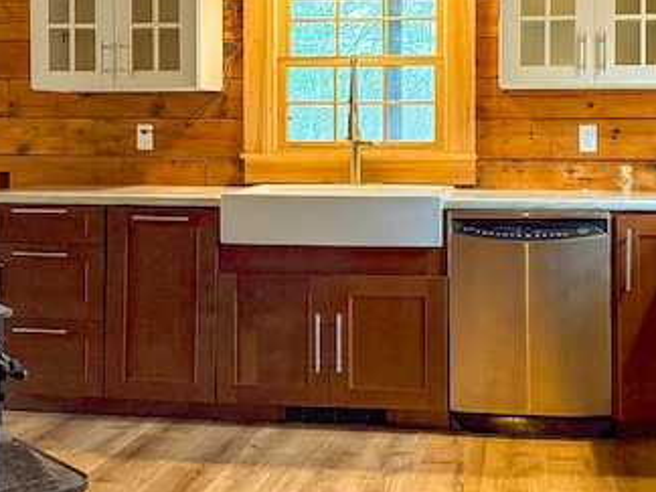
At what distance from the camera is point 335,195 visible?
4271 millimetres

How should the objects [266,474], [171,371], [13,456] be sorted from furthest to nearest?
[171,371] > [266,474] > [13,456]

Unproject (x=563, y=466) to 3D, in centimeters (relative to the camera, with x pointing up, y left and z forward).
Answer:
(-73, -78, 391)

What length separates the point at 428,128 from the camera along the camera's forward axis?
4.91 meters

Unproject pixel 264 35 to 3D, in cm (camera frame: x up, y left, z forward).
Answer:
(90, 27, 495)

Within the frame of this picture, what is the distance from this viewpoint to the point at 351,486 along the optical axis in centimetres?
368

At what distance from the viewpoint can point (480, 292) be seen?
4.25 m

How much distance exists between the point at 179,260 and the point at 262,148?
0.77 meters

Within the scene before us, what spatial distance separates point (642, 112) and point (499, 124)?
1.90 feet

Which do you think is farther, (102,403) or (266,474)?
(102,403)

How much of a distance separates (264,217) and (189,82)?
779mm

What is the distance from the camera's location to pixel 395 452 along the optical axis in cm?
408

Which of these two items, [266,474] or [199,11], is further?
[199,11]

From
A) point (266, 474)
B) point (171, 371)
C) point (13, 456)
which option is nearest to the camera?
point (13, 456)

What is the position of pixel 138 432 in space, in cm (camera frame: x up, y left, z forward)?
(-70, 71, 436)

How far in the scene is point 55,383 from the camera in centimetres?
457

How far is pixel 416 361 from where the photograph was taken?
171 inches

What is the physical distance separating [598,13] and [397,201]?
1119 mm

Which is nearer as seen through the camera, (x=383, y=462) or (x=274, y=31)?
(x=383, y=462)

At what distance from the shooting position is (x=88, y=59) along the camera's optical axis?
4.81m

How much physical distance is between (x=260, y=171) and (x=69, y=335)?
1.07m

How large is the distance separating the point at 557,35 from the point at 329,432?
5.81ft

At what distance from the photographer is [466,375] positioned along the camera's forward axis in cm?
429
